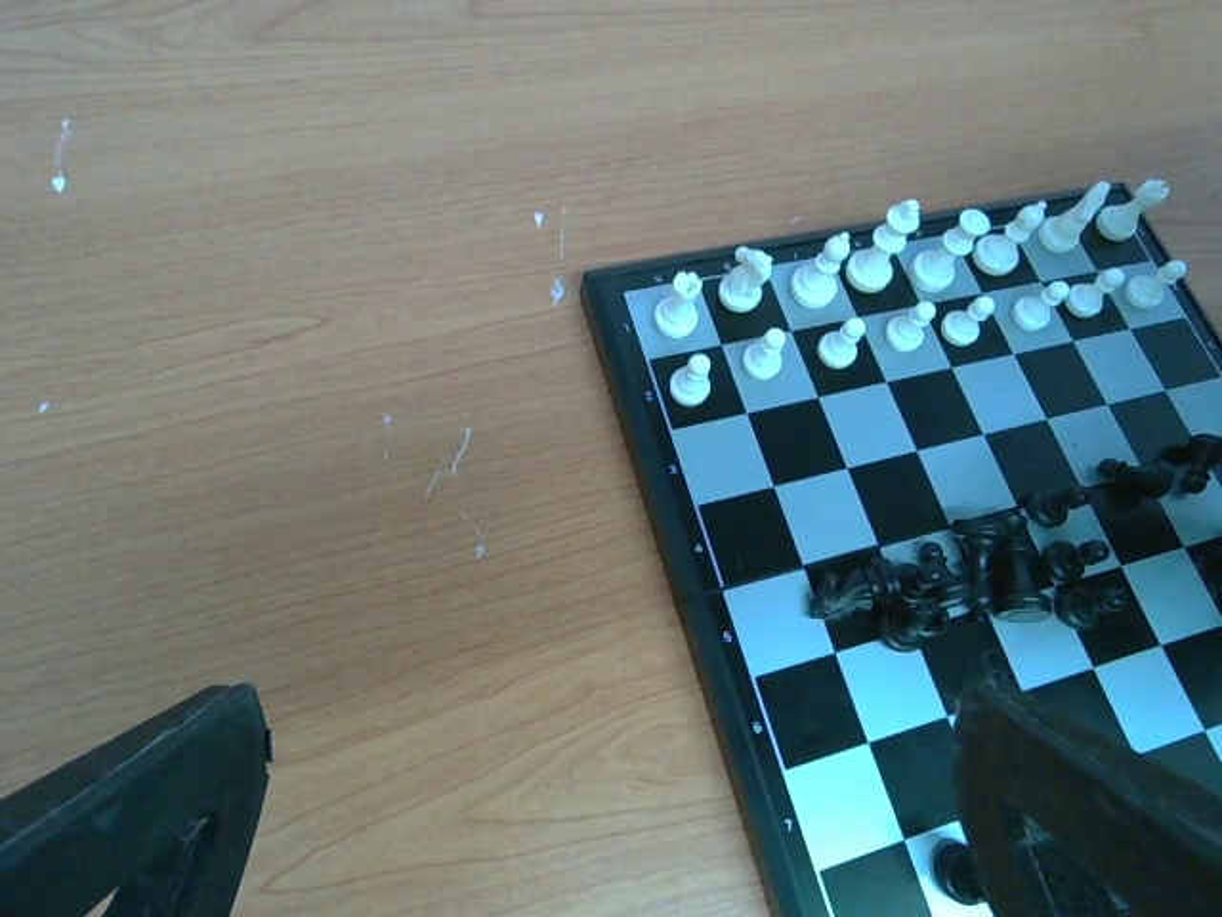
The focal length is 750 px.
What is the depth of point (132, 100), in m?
0.337
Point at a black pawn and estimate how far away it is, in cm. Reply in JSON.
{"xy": [1066, 558], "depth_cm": 27.8}
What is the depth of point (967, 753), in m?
0.091
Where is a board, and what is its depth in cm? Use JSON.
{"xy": [816, 469], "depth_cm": 28.9}
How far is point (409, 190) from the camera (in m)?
0.336
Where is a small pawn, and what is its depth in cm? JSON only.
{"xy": [812, 285], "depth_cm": 31.1}
